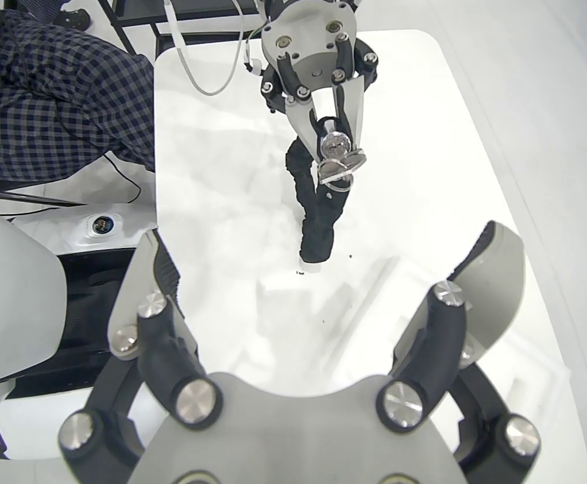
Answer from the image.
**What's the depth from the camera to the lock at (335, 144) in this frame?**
170 mm from the camera.

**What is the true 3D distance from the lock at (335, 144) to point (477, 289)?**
I get 123 mm.

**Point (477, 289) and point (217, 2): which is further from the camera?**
point (217, 2)

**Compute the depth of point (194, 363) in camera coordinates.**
Around 73 mm.

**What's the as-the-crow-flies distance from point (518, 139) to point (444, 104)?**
roughly 1086 mm

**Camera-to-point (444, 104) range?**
Close to 508 mm.

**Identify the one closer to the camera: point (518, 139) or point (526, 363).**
Pretty sure it's point (526, 363).

